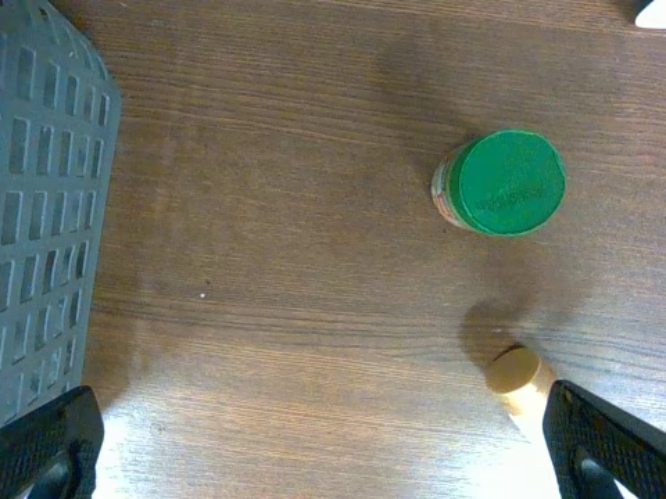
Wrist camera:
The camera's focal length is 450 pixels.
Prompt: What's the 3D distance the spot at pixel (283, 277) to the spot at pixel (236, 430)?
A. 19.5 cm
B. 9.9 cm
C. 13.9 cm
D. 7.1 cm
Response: C

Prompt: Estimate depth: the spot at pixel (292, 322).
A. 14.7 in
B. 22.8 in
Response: A

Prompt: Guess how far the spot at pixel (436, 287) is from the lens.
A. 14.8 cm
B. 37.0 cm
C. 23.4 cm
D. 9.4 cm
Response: B

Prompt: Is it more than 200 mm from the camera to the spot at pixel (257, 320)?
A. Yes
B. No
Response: A

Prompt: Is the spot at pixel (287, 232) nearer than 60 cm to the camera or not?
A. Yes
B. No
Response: A

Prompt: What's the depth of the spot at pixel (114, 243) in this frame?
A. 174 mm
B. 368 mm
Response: B

